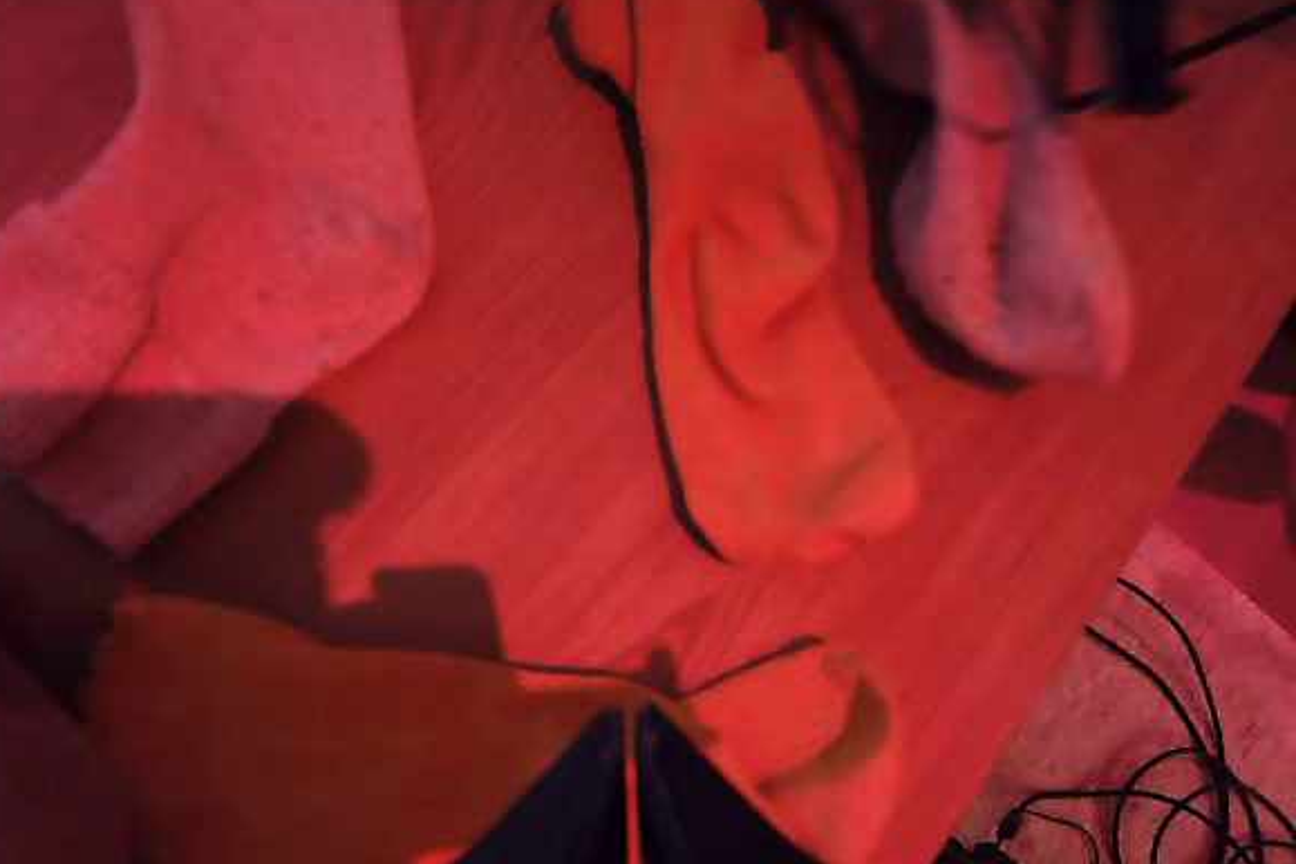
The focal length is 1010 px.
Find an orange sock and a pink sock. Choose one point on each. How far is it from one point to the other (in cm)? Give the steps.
Orange sock: pixel (786, 435), depth ≈ 29.3 cm
Pink sock: pixel (128, 334), depth ≈ 25.5 cm
Offset across the image ≈ 17.4 cm
Depth offset = 29.3 − 25.5 = 3.8 cm
Total distance = √(offset across the image² + depth offset²) = √(17.4² + 3.8²) = 17.8 cm
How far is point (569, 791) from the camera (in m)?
0.105
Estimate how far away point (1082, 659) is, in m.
1.204
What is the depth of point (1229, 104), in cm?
39.7
